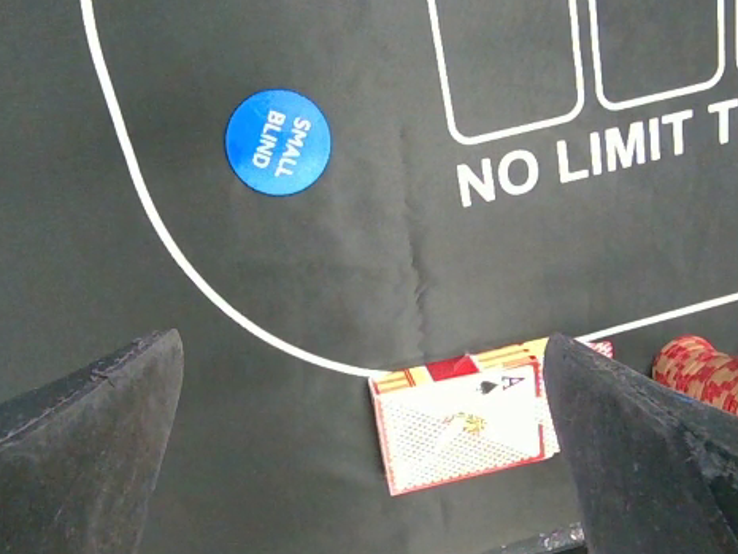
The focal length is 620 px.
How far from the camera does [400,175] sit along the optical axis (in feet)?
1.02

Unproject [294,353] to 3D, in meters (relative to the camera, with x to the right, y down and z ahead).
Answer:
(-0.040, 0.041, 0.333)

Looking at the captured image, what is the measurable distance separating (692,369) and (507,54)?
7.90 inches

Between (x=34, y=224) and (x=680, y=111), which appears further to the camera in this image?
(x=680, y=111)

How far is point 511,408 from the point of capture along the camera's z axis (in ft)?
1.12

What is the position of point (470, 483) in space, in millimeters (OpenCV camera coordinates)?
(62, 126, 379)

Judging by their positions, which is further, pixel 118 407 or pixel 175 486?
pixel 175 486

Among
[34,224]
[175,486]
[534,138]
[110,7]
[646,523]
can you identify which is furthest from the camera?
[175,486]

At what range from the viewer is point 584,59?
1.008ft

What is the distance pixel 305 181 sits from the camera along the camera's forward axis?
0.30m

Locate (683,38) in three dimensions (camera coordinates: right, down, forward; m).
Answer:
(0.160, -0.121, 0.312)

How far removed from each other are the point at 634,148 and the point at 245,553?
31.8 cm

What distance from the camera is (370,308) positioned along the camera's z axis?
33.1 cm

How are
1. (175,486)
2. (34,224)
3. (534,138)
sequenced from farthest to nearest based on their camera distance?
1. (175,486)
2. (534,138)
3. (34,224)

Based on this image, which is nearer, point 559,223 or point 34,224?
point 34,224

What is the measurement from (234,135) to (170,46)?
4.7cm

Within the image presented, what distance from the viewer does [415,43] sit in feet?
0.96

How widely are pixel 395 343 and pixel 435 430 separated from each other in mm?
52

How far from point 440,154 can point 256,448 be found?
18.8 cm

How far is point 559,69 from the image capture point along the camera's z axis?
30.7 centimetres

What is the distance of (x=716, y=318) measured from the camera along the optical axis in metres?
0.37

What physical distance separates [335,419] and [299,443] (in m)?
0.03

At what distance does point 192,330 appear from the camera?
31.9 cm
